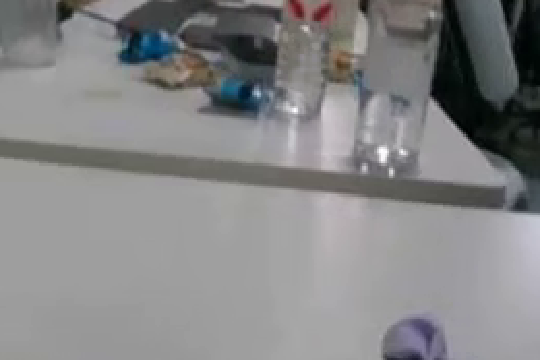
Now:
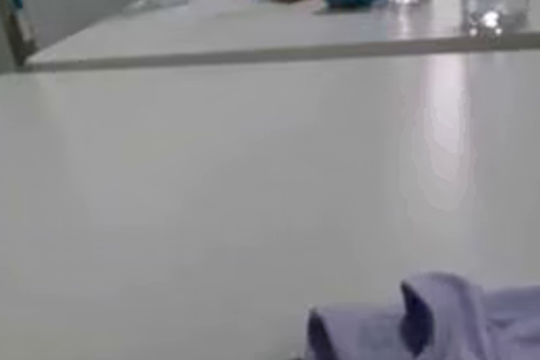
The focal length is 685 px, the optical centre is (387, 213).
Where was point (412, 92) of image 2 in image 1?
[308, 242]
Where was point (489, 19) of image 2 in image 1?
[381, 155]
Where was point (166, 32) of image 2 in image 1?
[26, 104]
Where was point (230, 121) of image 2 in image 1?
[104, 254]
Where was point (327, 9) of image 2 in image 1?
[211, 106]
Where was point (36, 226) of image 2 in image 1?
out of view
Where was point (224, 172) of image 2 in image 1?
[96, 334]
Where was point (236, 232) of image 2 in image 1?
out of view
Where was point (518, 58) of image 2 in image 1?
[412, 212]
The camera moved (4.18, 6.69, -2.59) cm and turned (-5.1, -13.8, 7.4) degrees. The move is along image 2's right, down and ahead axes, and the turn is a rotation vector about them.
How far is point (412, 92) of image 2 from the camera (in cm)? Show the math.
Same point in image 1: (308, 242)
Lens distortion: small
Corrected for the turn = (308, 242) rotated by (5.1, 13.8, -7.4) degrees = (474, 180)
Disparity in y = 180 - 92 = 88 px
Pixels from centre = 180 - 213 = -33 px
Depth = (focal length * move down - pixels from centre * move ahead) / disparity = (685 * 6.69 - (-33) * (-2.59)) / 88 = (4582.65 - 85.47) / 88 = 4497.18 / 88 = 51.1 cm
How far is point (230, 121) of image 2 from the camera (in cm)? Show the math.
Same point in image 1: (104, 254)
Lens distortion: small
Corrected for the turn = (104, 254) rotated by (5.1, 13.8, -7.4) degrees = (286, 216)
Disparity in y = 216 - 121 = 95 px
Pixels from centre = 216 - 213 = 3 px
Depth = (focal length * move down - pixels from centre * move ahead) / disparity = (685 * 6.69 - 3 * (-2.59)) / 95 = (4582.65 - (-7.77)) / 95 = 4590.42 / 95 = 48.3 cm
